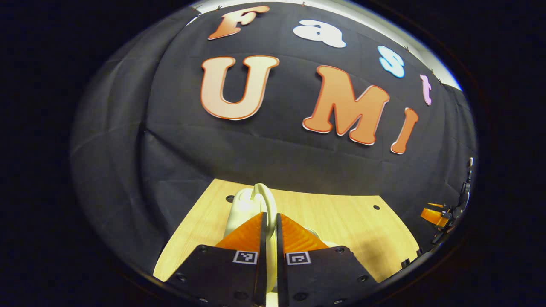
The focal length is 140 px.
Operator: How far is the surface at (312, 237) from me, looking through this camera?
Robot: 8.9 centimeters
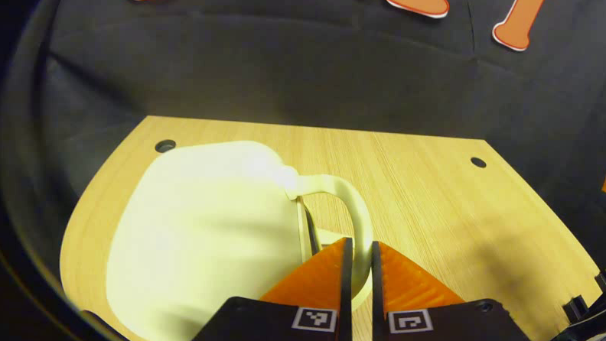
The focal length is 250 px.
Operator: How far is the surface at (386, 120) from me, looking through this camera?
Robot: 60.7 centimeters
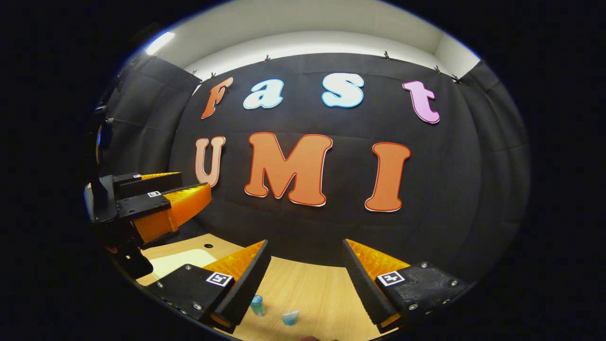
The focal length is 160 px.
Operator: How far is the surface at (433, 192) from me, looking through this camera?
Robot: 45.3 centimeters
